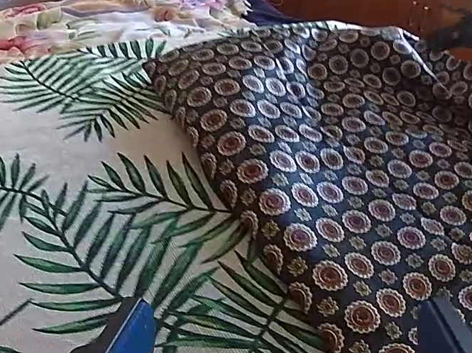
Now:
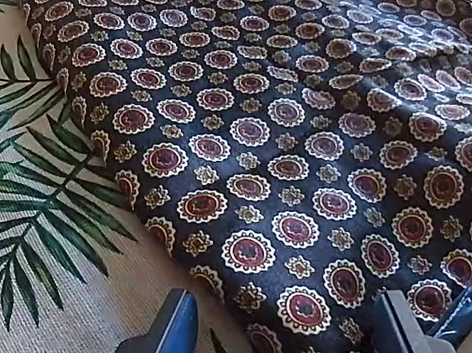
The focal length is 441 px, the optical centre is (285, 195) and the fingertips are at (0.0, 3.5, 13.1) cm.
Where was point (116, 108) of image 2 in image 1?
[314, 264]
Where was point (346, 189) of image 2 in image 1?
out of view
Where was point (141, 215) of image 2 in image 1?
out of view
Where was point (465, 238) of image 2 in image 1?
out of view
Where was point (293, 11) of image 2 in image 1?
[430, 158]
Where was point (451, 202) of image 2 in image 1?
out of view
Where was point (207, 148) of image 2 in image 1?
[389, 303]
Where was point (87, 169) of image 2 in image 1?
[285, 312]
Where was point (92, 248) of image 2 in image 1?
out of view
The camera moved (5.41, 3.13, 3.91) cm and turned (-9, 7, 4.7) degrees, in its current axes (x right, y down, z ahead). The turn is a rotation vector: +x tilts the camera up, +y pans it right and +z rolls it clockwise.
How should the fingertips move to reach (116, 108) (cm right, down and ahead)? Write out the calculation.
Same point in image 1: (314, 264)
Lens distortion: too large to triangulate
Estimated depth ≈ 15.5 cm
Right of the camera ≈ -6.3 cm
Down from the camera ≈ -3.3 cm
Offset = (right, down, depth) − fingertips = (-6.3, -3.3, 15.5) − (0.0, 3.5, 13.1) = (-6.3, -6.8, 2.4) cm
Would closing now pinch that exact spot? no
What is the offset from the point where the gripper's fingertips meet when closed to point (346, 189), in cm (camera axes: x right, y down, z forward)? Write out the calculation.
Same point in image 1: out of view, so can't triangulate
Estimated depth ≈ 15.2 cm
Right of the camera = (x − centre x) × depth / focal length = (346 − 285) × 15.2 / 441 = 2.1 cm
Down from the camera = (y − centre y) × depth / focal length = (189 − 195) × 15.2 / 441 = -0.2 cm
Offset = (right, down, depth) − fingertips = (2.1, -0.2, 15.2) − (0.0, 3.5, 13.1) = (2.1, -3.7, 2.1) cm
Would closing now pinch that exact spot? no
